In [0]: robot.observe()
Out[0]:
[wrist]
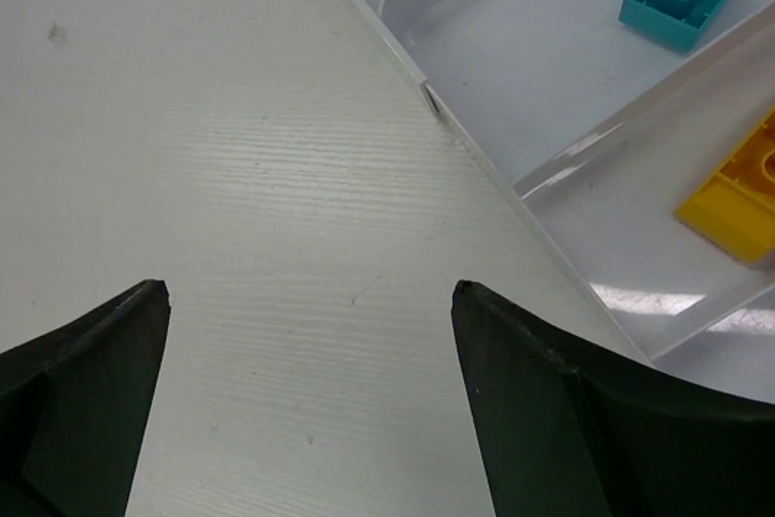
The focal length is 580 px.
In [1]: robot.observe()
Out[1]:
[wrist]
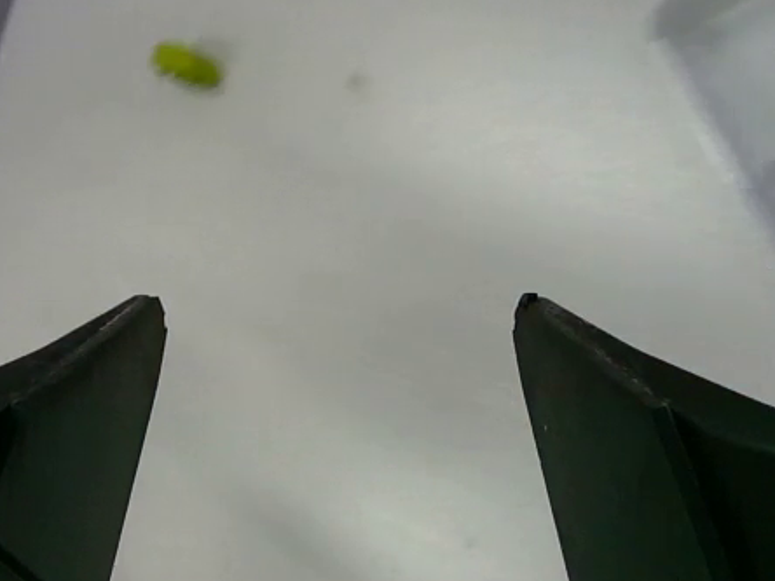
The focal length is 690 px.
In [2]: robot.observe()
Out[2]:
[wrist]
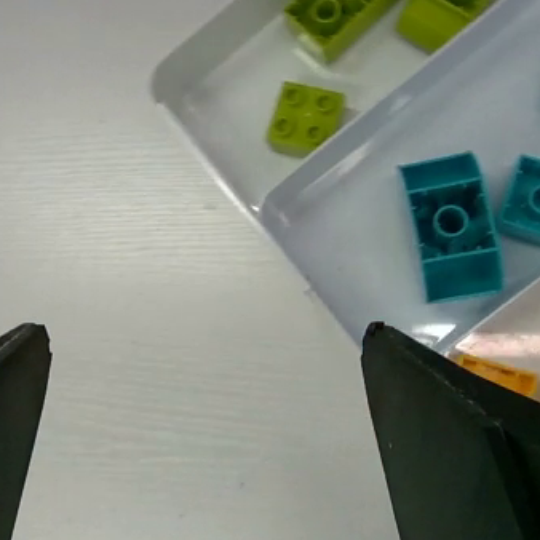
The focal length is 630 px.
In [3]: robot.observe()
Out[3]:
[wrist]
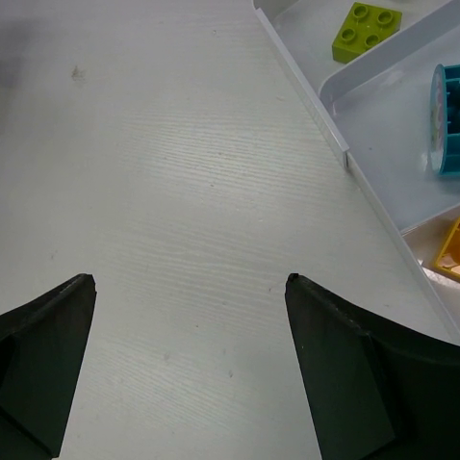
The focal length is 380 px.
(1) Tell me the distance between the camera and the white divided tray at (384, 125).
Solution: The white divided tray at (384, 125) sits about 24.6 centimeters away.
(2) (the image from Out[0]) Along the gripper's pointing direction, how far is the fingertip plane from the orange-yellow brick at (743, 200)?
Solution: It's 5.8 centimeters.
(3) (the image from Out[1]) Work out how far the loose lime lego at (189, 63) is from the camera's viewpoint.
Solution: Around 50.4 centimeters.
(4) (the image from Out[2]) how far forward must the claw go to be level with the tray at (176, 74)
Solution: Approximately 19.8 centimeters.
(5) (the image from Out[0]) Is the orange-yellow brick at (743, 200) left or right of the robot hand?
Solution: My answer: right.
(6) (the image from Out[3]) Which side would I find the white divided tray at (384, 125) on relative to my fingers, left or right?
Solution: right
